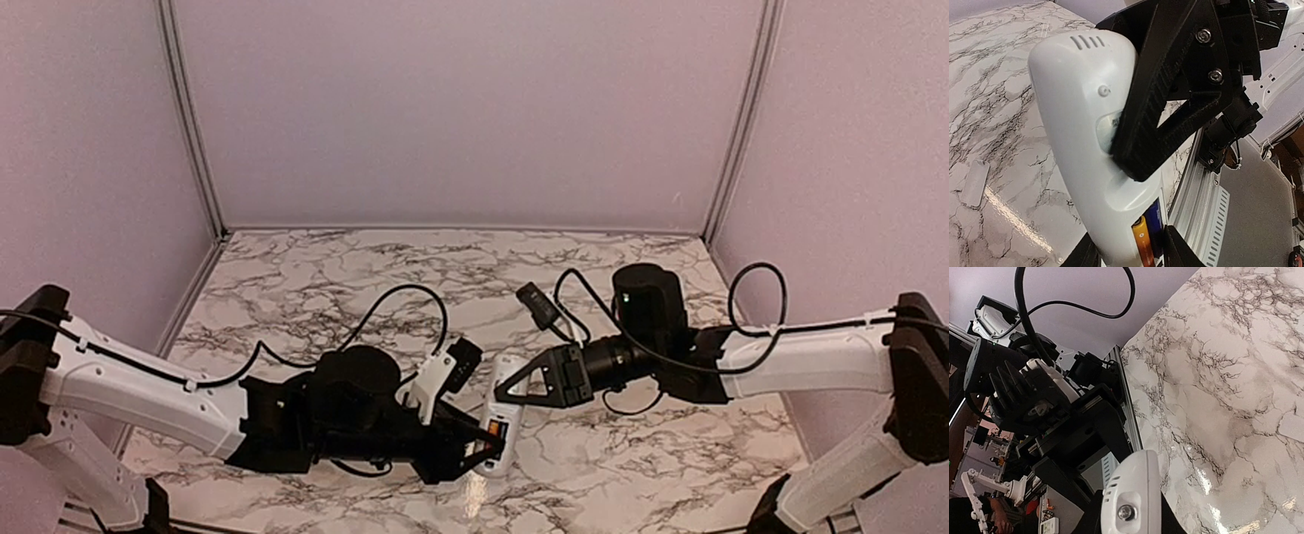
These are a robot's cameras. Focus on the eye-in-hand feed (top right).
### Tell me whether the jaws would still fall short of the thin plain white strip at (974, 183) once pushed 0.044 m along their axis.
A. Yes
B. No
A. Yes

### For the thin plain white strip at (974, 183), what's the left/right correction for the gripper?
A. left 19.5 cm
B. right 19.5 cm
A. left 19.5 cm

